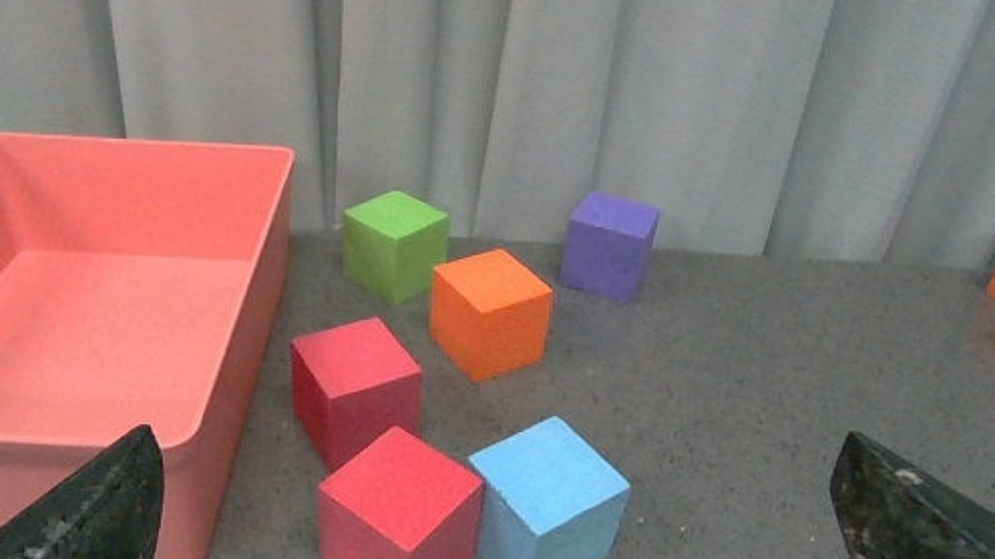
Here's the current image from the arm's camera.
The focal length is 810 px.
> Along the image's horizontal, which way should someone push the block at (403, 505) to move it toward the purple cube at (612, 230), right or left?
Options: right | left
right
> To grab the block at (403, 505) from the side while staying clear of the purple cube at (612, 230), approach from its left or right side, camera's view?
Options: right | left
left
